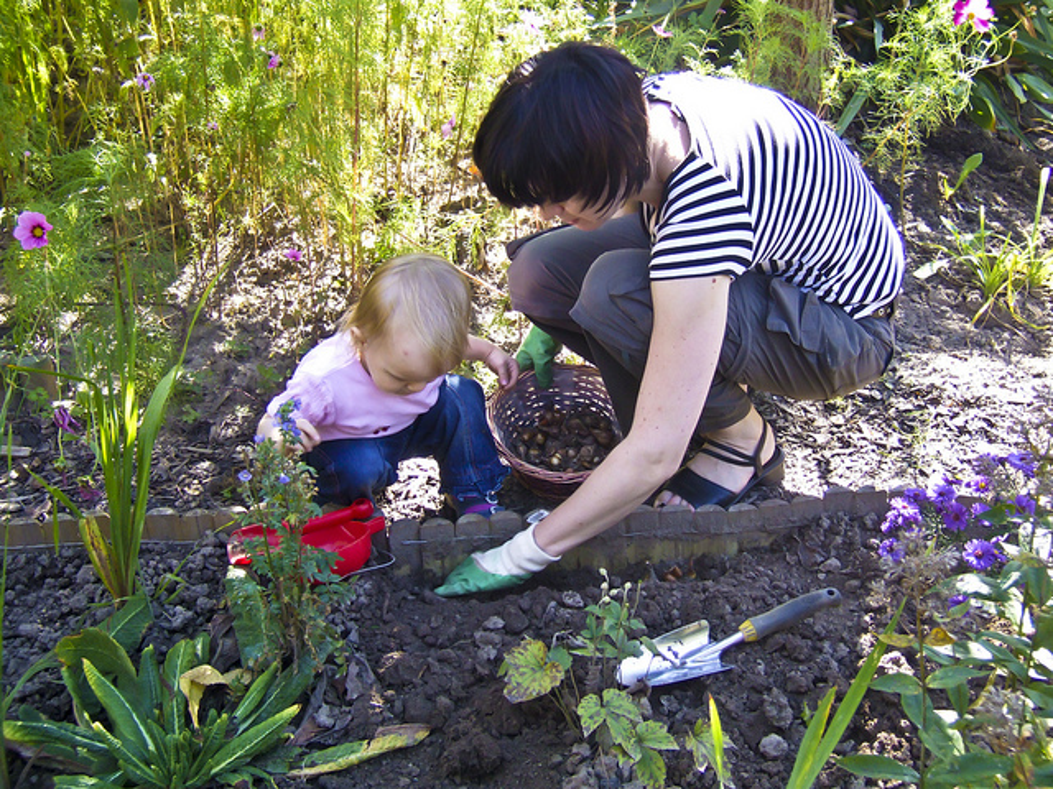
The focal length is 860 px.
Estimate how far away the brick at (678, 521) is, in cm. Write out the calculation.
Edges: (658, 521), (694, 521)
Real size ≈ 8.8 cm
Apparent size = 694 − 658 = 36 px
Depth = focal length × real size ÷ apparent size = 860 × 8.8 ÷ 36 = 210.2 cm
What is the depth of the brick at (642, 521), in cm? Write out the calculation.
Edges: (621, 522), (660, 522)
Real size ≈ 9.1 cm
Apparent size = 660 − 621 = 39 px
Depth = focal length × real size ÷ apparent size = 860 × 9.1 ÷ 39 = 200.7 cm
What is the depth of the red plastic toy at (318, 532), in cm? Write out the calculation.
Edges: (229, 563), (384, 527)
Real size ≈ 35.3 cm
Apparent size = √((384 − 229)² + (563 − 527)²) = 159 px
Depth = focal length × real size ÷ apparent size = 860 × 35.3 ÷ 159 = 190.9 cm
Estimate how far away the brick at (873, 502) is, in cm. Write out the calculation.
Edges: (854, 502), (887, 502)
Real size ≈ 8.2 cm
Apparent size = 887 − 854 = 33 px
Depth = focal length × real size ÷ apparent size = 860 × 8.2 ÷ 33 = 213.7 cm
